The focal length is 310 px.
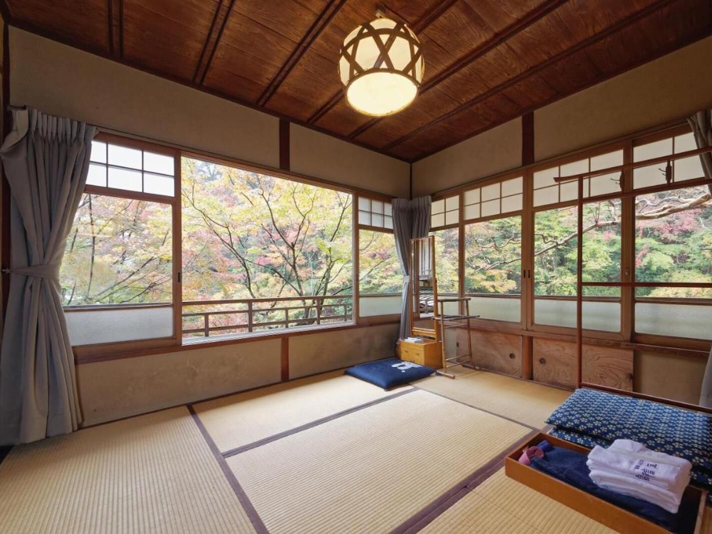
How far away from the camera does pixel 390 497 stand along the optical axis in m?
1.71

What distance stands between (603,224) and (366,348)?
3234 millimetres

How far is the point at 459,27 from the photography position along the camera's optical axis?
2493 millimetres

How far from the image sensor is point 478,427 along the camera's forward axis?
8.08 ft

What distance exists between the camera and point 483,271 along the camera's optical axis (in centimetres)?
425

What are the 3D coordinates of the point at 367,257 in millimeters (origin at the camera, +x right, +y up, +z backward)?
(261, 202, -6866)

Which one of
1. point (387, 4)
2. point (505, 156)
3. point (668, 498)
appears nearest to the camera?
point (668, 498)

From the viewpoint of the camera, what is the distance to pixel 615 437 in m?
1.91

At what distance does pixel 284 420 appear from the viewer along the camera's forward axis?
2717mm

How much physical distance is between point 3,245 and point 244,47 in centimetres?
244

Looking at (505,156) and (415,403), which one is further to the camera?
(505,156)

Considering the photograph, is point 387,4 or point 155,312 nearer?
point 387,4

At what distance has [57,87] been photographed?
2.66 metres

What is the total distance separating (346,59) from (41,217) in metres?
2.62

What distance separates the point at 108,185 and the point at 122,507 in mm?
2531

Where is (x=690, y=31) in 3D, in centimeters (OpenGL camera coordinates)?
(279, 196, -248)

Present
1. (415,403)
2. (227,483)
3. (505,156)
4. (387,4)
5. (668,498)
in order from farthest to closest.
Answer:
(505,156) → (415,403) → (387,4) → (227,483) → (668,498)

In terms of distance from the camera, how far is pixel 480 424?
8.25 feet

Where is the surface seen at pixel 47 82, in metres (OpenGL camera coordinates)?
(-2.48, 1.49, -2.62)

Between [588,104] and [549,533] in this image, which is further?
[588,104]

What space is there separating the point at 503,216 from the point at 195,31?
372 centimetres

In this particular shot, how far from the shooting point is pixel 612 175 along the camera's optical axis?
10.2 ft

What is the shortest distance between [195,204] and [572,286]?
672cm
